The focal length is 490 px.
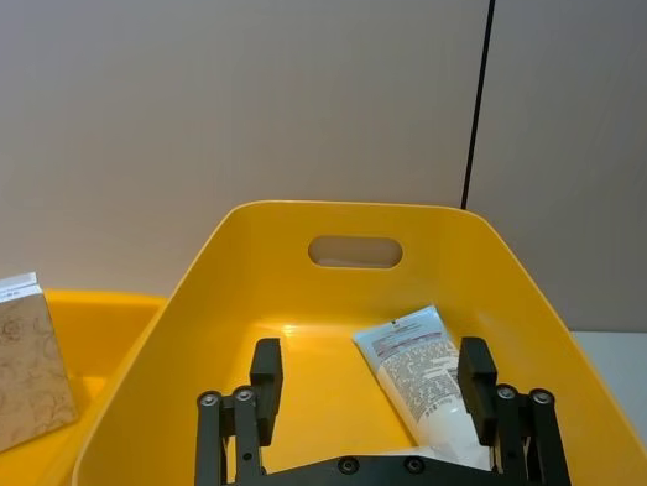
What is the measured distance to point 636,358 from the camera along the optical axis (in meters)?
0.405

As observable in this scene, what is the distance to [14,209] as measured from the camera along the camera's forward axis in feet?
1.345

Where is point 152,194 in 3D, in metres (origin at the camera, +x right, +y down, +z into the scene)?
(-0.138, -0.039, 0.400)

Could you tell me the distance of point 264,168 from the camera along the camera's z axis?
0.388 meters

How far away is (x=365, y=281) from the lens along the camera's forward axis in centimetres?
41.7

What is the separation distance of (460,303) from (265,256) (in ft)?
0.544

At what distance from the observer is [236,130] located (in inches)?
14.81

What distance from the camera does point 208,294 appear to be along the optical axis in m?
0.324

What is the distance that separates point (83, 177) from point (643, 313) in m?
0.499

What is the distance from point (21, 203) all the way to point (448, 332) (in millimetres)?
369

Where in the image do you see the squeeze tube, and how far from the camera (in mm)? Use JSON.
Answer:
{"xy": [421, 374], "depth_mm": 322}

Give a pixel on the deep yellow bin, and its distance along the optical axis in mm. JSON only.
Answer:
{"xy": [168, 383], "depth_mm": 246}

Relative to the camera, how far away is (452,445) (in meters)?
0.261

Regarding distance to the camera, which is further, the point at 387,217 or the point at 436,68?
the point at 387,217

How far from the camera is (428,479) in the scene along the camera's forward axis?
0.364 feet

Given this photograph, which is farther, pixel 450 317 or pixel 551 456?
pixel 450 317

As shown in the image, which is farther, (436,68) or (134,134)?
(134,134)

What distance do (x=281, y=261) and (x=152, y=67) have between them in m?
0.176

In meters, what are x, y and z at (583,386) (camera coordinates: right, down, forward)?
(0.118, 0.065, 0.214)
